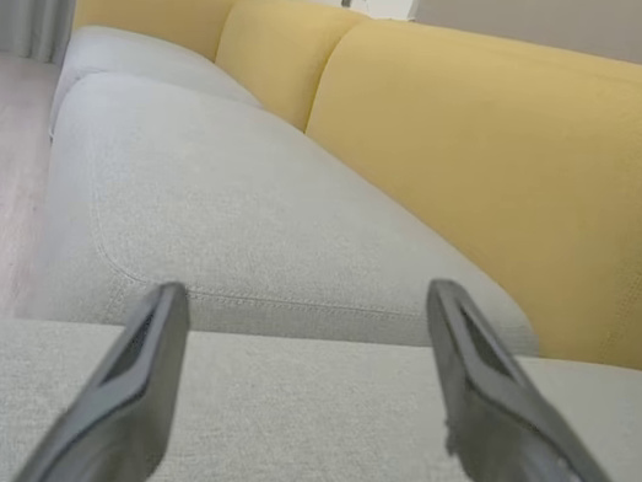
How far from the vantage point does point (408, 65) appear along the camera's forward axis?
1.250m

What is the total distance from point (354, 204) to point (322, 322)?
300 millimetres

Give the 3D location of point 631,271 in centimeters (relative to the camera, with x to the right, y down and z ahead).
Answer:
(37.3, 3.6, 72.8)

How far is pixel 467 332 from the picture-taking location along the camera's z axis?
0.091 m

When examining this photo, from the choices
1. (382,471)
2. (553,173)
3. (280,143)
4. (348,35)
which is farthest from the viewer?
(348,35)

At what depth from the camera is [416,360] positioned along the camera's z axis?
45.5cm

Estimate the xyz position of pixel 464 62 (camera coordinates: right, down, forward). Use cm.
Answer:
(25.9, -32.4, 109.9)

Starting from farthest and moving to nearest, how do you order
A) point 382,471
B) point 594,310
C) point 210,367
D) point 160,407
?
1. point 594,310
2. point 210,367
3. point 382,471
4. point 160,407

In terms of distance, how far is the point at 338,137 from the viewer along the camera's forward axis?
1474 mm

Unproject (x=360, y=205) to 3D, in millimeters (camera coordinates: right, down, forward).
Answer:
(56, -50, 872)

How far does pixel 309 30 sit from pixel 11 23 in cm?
217.3

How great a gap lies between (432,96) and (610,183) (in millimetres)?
463

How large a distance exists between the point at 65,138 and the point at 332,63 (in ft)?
2.581

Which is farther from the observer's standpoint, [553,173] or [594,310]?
[553,173]

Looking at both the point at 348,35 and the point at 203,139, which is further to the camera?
the point at 348,35

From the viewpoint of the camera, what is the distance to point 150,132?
909 millimetres

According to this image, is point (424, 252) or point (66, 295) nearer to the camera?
point (66, 295)

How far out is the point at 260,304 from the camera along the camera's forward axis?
0.567 m

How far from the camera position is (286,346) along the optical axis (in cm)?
42.6

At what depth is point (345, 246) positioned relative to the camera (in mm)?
696

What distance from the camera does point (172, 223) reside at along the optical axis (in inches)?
24.16

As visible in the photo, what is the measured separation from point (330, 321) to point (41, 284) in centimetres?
33.2

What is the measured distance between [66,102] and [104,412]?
1.351 metres
